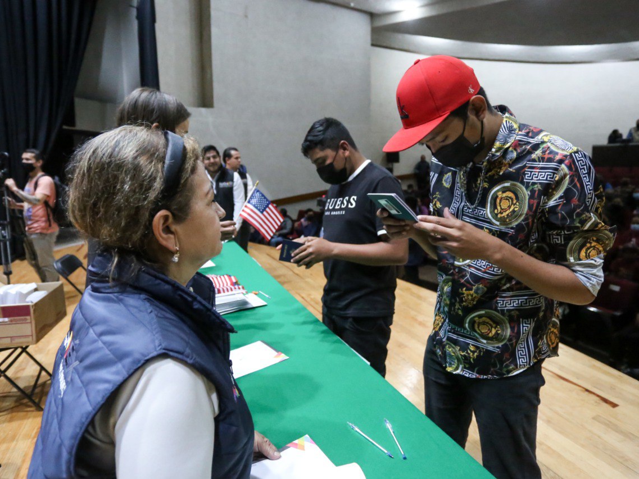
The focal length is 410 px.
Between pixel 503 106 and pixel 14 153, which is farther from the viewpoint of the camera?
pixel 14 153

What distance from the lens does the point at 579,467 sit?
1954 mm

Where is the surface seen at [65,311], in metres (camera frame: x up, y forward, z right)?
(-0.46, 2.58, -1.61)

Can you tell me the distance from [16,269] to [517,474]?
599 cm

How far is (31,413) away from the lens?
239 centimetres

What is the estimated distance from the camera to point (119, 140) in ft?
2.18

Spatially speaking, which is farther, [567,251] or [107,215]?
[567,251]

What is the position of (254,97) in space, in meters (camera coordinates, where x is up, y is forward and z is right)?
(2.64, 7.55, -1.21)

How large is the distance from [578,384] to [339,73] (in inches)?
300

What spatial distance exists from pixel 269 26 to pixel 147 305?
315 inches

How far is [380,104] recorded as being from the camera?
34.0 ft

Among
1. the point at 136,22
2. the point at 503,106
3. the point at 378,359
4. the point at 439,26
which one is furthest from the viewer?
the point at 439,26

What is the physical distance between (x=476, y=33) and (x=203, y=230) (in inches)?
453

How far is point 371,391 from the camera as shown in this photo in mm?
1234

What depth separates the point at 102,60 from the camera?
6936 millimetres

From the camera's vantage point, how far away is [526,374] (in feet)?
3.69

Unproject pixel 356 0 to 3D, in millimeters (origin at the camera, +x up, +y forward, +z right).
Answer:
(4919, 8345, 765)

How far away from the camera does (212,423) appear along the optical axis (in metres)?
0.60

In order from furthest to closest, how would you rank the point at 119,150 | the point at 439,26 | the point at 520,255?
the point at 439,26 > the point at 520,255 > the point at 119,150

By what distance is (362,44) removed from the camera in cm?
896

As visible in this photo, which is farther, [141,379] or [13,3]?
[13,3]

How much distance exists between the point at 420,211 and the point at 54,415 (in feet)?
21.1

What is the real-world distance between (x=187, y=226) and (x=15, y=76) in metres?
6.36
